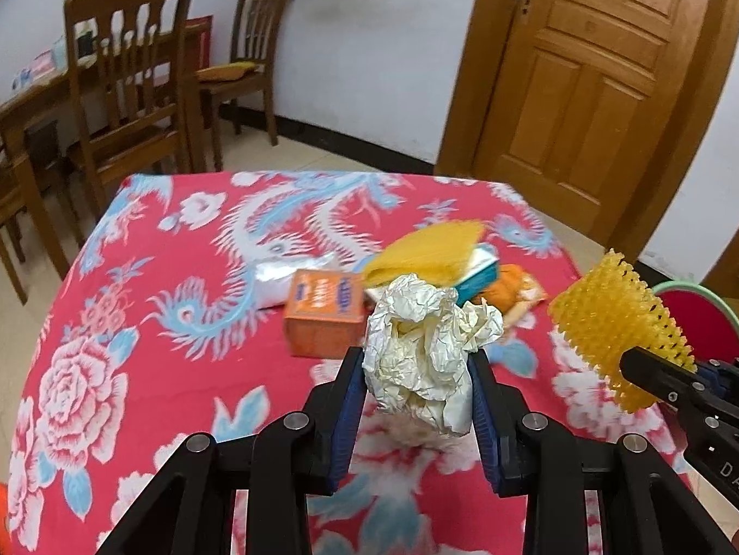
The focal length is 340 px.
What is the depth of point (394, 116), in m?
1.413
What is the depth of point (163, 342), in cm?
19.9
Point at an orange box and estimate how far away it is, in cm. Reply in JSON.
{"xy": [325, 321], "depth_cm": 19.8}
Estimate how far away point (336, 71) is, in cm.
137.5
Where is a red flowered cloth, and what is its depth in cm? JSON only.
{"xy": [156, 345], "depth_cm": 19.5}
